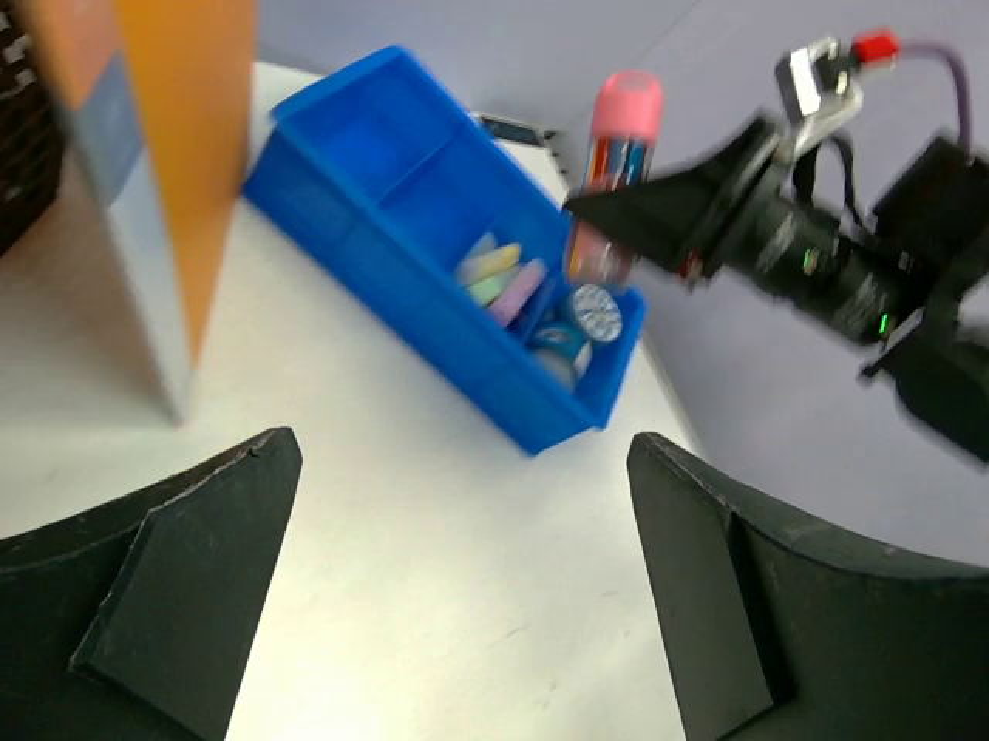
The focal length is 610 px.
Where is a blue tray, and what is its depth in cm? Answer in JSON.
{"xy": [376, 170], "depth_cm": 57.7}
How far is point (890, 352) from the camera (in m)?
0.333
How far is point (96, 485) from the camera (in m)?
0.337
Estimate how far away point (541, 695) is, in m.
0.452
